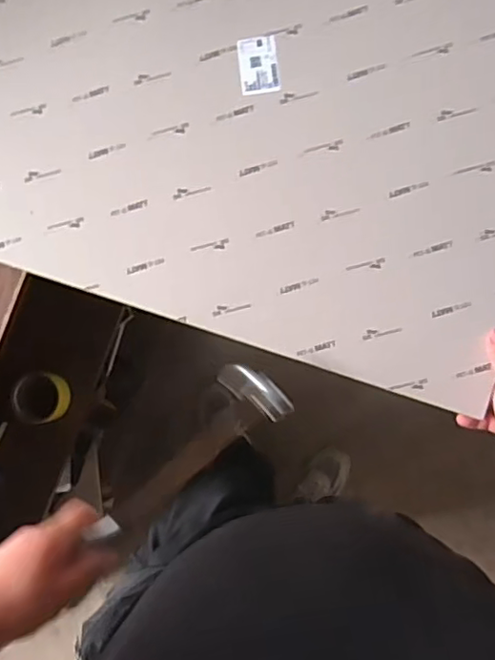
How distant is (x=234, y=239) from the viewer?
2.113 ft

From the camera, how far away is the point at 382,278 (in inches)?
24.94

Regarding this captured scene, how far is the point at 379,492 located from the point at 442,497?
0.158 meters

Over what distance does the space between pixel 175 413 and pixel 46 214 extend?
0.905m

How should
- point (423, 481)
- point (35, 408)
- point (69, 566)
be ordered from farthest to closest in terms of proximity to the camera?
point (423, 481)
point (35, 408)
point (69, 566)

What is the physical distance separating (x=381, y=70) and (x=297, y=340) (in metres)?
0.295

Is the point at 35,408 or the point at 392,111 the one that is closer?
the point at 392,111

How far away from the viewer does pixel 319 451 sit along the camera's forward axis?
60.52 inches

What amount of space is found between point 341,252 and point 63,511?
0.375 meters

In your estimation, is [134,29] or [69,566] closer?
[69,566]

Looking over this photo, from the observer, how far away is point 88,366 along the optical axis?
1.072 meters

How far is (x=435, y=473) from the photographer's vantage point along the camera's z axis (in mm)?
1478

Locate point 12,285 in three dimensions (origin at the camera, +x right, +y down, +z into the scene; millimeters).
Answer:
(-262, -48, 672)

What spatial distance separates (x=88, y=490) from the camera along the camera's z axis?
1.380 metres

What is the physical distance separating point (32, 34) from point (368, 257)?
43.7 centimetres

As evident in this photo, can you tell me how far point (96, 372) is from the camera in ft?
3.569

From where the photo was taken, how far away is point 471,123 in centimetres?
64.3

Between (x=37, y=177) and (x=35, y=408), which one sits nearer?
(x=37, y=177)

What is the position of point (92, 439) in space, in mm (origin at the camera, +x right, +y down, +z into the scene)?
(-383, 272, 1469)

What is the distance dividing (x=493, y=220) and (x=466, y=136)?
92 millimetres

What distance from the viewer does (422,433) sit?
1463 millimetres

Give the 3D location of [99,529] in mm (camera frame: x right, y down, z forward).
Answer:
(-132, 179, 525)

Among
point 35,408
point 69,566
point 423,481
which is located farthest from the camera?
point 423,481
